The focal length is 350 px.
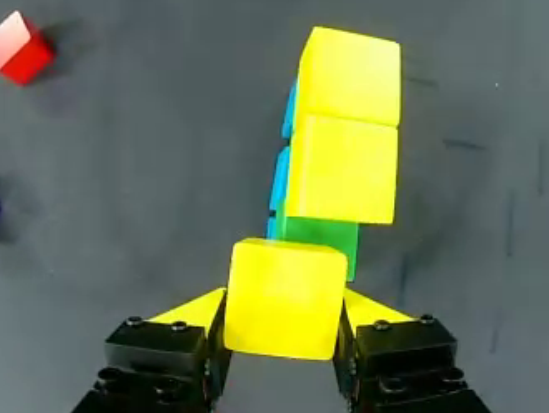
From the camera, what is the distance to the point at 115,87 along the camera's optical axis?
179 mm

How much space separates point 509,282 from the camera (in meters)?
0.197

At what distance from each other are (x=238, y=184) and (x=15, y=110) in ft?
0.504

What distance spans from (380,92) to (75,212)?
0.553 feet

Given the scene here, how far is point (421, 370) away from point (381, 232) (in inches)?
4.90

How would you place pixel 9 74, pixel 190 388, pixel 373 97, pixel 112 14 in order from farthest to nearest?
pixel 112 14 → pixel 9 74 → pixel 373 97 → pixel 190 388

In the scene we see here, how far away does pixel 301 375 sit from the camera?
0.186 meters

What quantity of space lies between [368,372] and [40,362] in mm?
208

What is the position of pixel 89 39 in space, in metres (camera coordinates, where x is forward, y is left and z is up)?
(0.178, 0.117, 0.099)

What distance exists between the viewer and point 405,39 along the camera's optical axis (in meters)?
0.193

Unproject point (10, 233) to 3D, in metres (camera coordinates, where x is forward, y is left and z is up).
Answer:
(0.173, 0.163, -0.022)

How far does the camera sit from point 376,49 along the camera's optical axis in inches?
4.00

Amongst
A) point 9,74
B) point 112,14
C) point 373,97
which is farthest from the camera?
point 112,14

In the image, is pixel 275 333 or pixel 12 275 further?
pixel 12 275

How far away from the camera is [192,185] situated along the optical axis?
0.183 metres

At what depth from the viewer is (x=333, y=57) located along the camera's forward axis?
0.100 metres

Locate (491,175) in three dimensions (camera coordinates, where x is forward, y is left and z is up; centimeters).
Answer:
(19.7, -14.0, 1.7)

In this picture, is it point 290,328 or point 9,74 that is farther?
point 9,74

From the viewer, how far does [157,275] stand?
18.0 centimetres

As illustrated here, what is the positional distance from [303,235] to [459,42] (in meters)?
0.180

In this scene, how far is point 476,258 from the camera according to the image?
19.5 cm

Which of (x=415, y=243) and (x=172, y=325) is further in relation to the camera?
(x=415, y=243)

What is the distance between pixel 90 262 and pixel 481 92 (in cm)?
26.5
